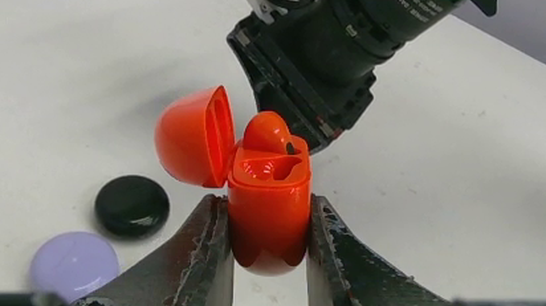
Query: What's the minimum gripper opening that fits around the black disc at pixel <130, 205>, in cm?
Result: 4.8
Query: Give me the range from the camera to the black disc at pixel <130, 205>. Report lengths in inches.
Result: 13.4
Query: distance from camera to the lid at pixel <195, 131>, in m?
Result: 0.121
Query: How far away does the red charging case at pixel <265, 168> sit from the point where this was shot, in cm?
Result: 12.8
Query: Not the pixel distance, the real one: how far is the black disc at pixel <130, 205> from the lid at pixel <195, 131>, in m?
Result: 0.235
